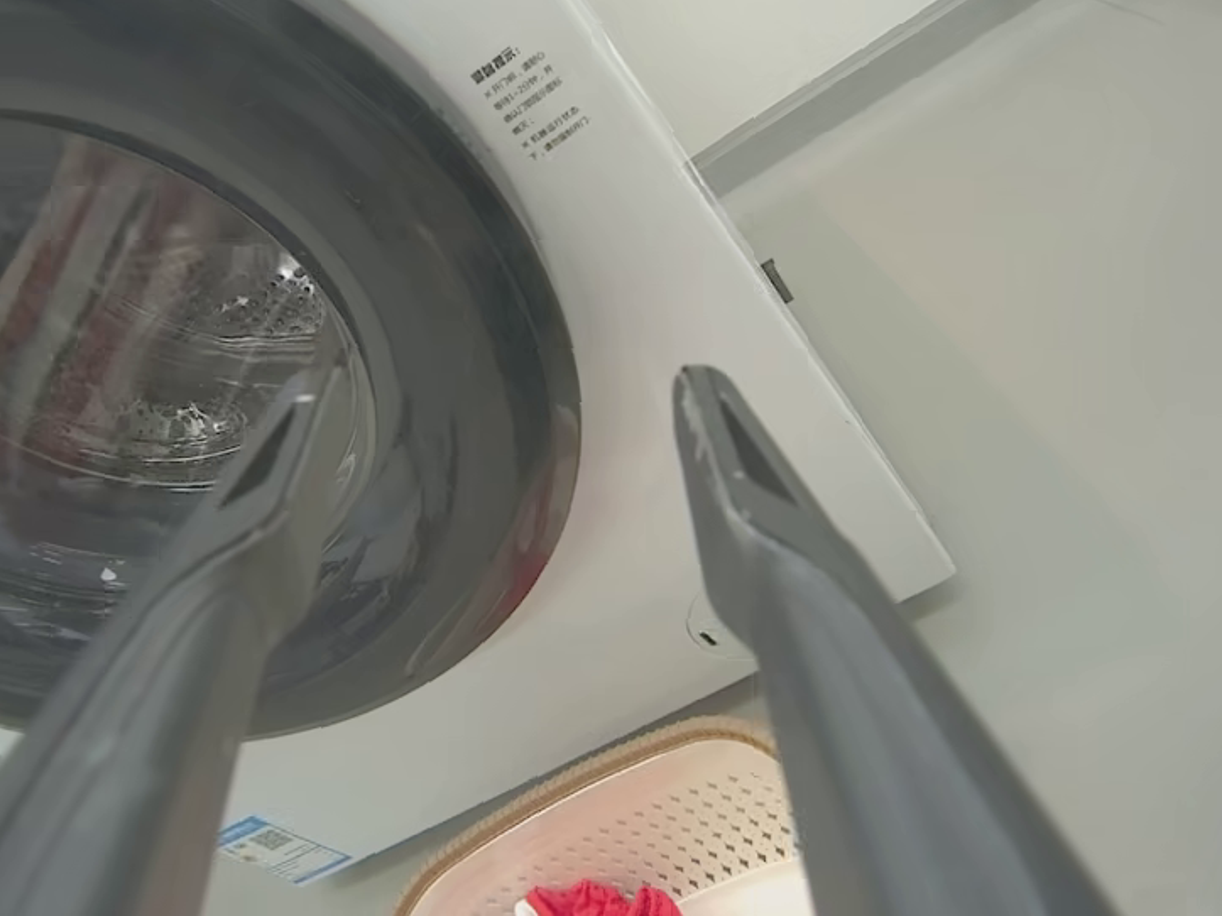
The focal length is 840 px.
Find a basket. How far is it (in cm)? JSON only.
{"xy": [661, 817], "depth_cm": 50.7}
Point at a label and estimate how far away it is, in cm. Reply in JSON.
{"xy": [518, 81], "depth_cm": 34.6}
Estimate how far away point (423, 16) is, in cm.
32.9
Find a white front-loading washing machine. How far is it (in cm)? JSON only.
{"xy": [53, 85], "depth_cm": 32.2}
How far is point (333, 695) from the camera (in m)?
0.50
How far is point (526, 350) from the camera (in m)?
0.38
